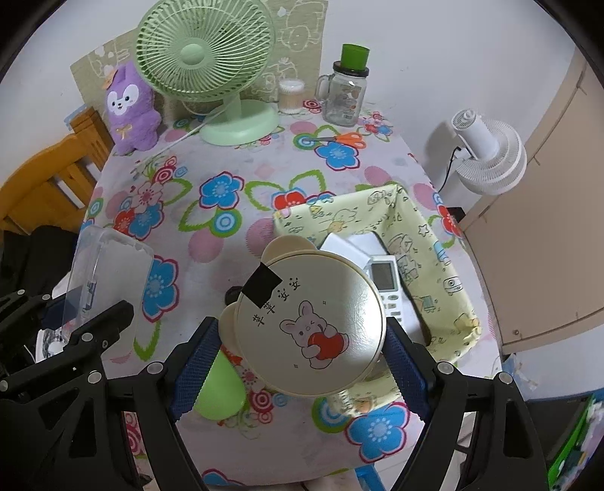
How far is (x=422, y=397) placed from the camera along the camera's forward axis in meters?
0.062

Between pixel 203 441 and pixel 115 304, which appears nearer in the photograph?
pixel 115 304

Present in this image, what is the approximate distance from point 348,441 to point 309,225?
259 millimetres

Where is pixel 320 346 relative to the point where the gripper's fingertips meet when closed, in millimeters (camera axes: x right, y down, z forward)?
(9, 4, -26)

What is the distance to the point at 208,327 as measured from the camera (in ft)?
0.329

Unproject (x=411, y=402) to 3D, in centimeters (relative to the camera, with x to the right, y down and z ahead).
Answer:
(4.2, 5.5, 6.9)

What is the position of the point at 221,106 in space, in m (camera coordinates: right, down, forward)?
(-0.181, -0.352, 0.433)

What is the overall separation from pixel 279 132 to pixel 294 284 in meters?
0.412

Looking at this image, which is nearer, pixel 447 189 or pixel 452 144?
pixel 452 144

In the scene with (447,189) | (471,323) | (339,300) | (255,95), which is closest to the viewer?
(339,300)

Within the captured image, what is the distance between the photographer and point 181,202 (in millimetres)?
339

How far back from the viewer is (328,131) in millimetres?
432

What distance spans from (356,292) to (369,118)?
1.734 feet

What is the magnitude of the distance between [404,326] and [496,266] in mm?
1245

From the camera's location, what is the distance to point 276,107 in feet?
1.527

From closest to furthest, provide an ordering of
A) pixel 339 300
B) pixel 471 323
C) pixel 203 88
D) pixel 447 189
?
pixel 339 300 → pixel 471 323 → pixel 203 88 → pixel 447 189

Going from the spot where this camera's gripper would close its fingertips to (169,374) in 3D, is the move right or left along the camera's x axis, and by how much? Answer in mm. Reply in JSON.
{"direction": "left", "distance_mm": 48}

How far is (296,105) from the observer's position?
1.447ft

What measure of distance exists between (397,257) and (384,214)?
56 millimetres

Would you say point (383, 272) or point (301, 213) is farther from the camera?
point (383, 272)

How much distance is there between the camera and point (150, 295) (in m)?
0.271

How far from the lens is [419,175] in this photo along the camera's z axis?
39.5 centimetres

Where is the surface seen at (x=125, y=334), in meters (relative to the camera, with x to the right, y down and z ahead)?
(-0.122, 0.053, 0.123)

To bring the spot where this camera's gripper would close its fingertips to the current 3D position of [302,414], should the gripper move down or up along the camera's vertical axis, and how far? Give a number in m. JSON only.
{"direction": "down", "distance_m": 0.143}

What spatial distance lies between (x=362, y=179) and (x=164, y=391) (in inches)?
15.52

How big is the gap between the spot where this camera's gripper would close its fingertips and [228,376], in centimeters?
16.4

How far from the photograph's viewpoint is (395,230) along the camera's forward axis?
26.2 centimetres
